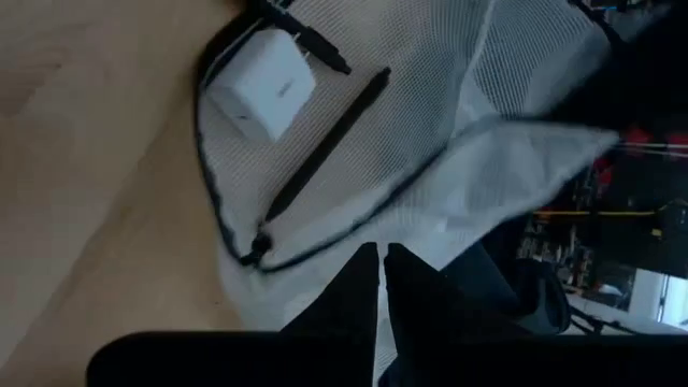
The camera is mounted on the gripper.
Compare the dark pen-like stick near (x=327, y=142) with point (x=90, y=100): which one is closer to the camera? Point (x=90, y=100)
What depth would a depth sensor at the camera report for point (x=140, y=191)? 16 centimetres
Would you say point (x=118, y=180) or point (x=246, y=55) is farther from the camera? Point (x=246, y=55)
